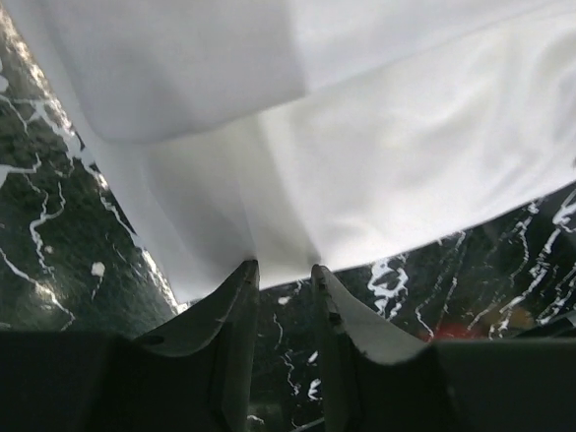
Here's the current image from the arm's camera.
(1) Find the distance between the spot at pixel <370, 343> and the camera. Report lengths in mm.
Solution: 73
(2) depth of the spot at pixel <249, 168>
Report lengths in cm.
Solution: 12.7
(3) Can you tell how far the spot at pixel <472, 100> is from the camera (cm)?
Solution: 12.6
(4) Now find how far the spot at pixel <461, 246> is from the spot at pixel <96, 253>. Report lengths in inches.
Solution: 7.5
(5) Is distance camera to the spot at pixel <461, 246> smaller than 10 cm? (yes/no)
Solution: No
